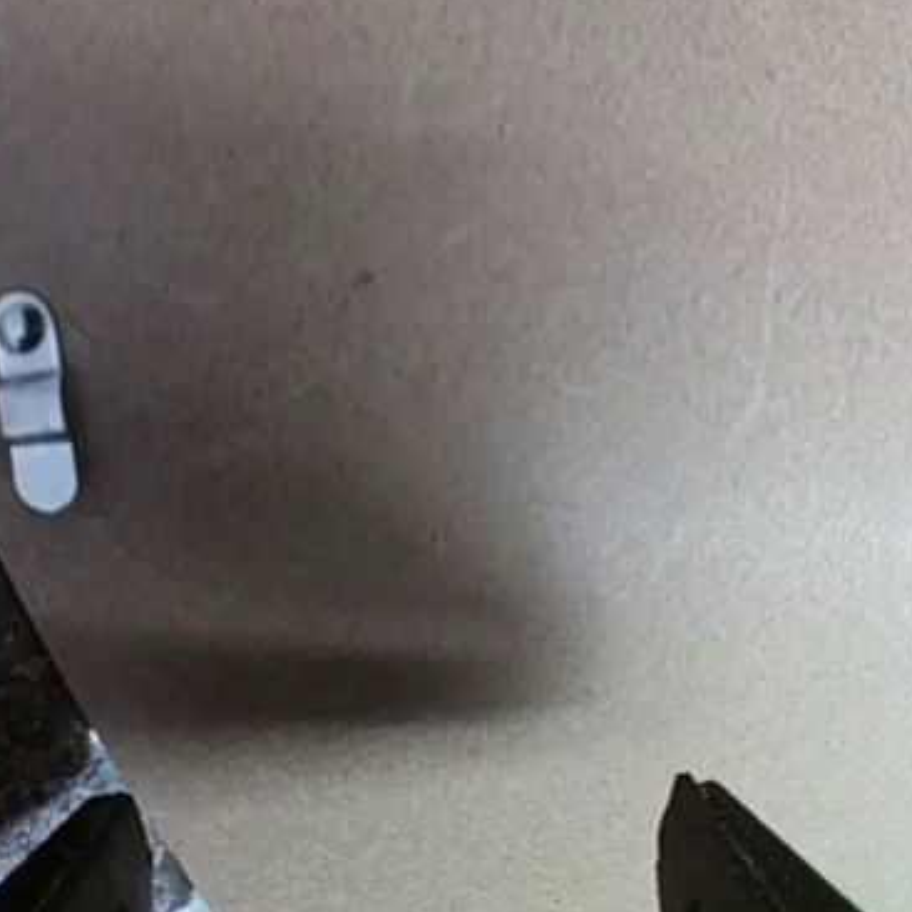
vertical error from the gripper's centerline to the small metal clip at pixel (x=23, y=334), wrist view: up: 6 cm
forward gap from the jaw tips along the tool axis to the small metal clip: 2 cm
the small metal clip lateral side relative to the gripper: left
